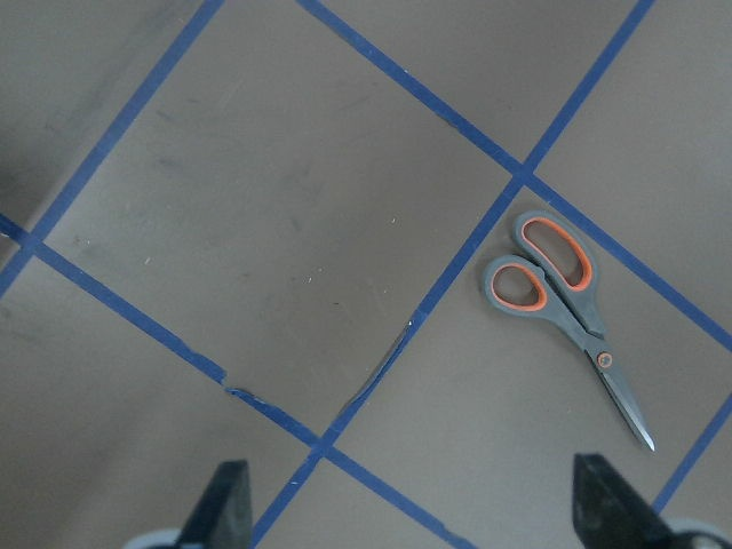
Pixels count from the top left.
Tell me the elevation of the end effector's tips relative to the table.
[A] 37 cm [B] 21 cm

[B] 21 cm

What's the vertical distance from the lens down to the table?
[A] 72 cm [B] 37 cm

[B] 37 cm

